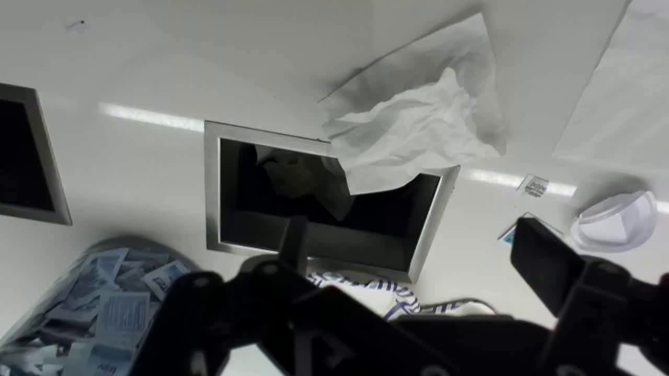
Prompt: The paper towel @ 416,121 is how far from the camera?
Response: about 398 mm

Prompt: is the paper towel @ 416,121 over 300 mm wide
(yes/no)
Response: no

